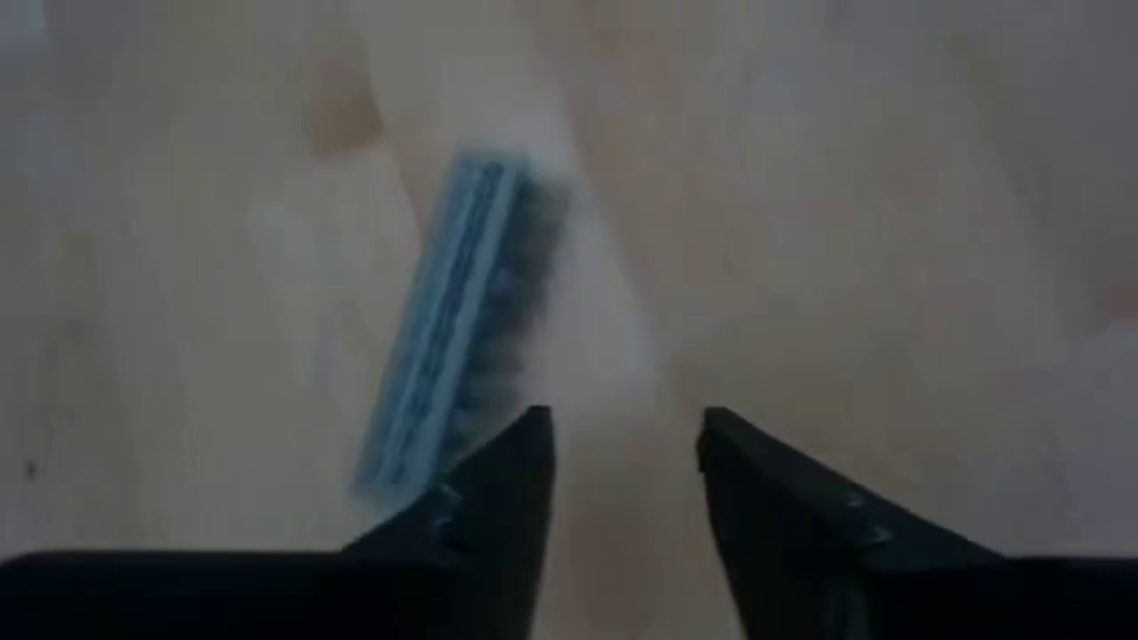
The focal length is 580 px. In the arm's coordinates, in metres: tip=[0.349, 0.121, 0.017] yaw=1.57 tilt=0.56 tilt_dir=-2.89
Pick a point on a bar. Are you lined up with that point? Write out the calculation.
Bar: at (445, 320)
Spot straight below the gripper: (634, 422)
Offset right in the image ≈ -0.043 m
Offset up in the image ≈ 0.023 m
Image right, in the arm's axes = (cos(yaw), sin(yaw)) = (cos(1.57), sin(1.57)) = (0.001, 1.000)
Image up, in the arm's axes = (-sin(yaw), cos(yaw)) = (-1.000, 0.001)
Move = offset right * image right + offset up * image up = -0.043 * (0.001, 1.000) + 0.023 * (-1.000, 0.001) = (-0.023, -0.043) m
Target = tip + move = (0.349, 0.121) + (-0.023, -0.043) = (0.326, 0.078) m
Length of the move = sqrt((-0.023)^2 + (-0.043)^2) = 0.049 m
Lined up (within 0.02 m)? 0.049 >= 0.02, so no
